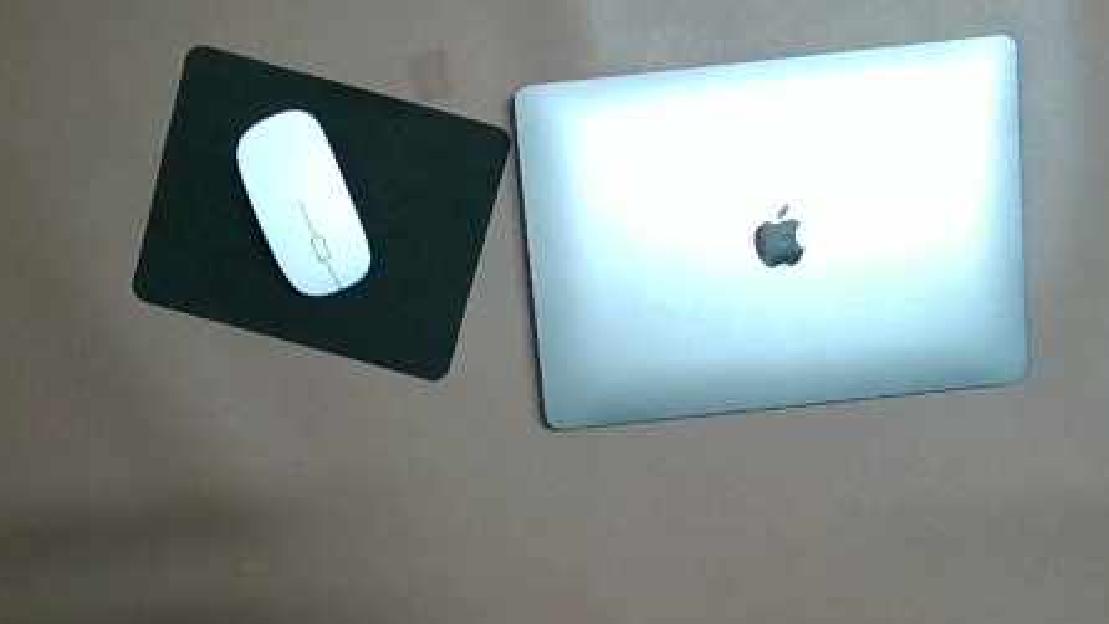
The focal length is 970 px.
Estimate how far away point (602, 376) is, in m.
0.60
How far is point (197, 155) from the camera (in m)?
0.59
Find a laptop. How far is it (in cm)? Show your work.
Position in the image: (762, 234)
Opposite edges: (529, 258), (1019, 207)
Size in the image = √((1019 − 529)² + (258 − 207)²) = 493 px
True size ≈ 30.0 cm
Depth = focal length × true size / size in the image = 970 × 30.0 / 493 = 59.0 cm
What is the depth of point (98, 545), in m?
0.63
